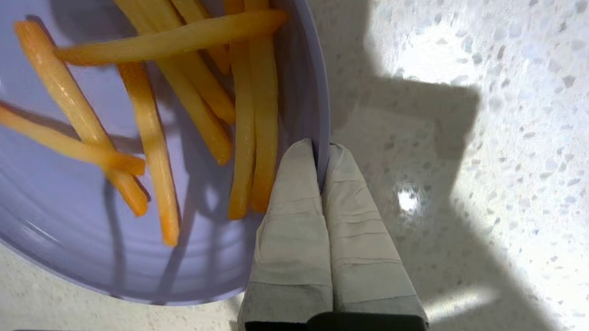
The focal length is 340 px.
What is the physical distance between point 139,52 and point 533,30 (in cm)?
13.5

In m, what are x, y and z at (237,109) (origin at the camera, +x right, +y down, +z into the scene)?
(-0.022, -0.022, 0.131)

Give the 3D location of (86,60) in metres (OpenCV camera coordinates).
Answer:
(-0.084, -0.043, 0.133)

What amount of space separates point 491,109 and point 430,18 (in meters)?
0.040

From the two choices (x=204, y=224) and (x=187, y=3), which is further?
(x=204, y=224)

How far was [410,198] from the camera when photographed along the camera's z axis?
0.476 ft

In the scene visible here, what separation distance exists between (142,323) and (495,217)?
23.5 centimetres

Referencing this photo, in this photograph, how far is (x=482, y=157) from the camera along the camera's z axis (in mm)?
131

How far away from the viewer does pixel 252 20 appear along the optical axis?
112mm

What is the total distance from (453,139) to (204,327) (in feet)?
0.627

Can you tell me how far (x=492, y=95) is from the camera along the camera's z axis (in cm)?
12.0

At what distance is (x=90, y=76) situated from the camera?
5.74 inches

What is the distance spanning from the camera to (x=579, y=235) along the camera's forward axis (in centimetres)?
13.7

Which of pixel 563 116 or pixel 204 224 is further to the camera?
pixel 204 224

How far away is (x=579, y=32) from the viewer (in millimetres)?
107

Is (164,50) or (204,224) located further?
(204,224)

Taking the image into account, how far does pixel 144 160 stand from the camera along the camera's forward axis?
160mm

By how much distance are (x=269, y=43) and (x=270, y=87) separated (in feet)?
0.050

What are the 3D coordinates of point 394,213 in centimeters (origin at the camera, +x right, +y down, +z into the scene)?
(4.4, 2.1, 15.0)

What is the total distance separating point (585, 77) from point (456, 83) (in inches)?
1.53

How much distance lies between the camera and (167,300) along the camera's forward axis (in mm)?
172
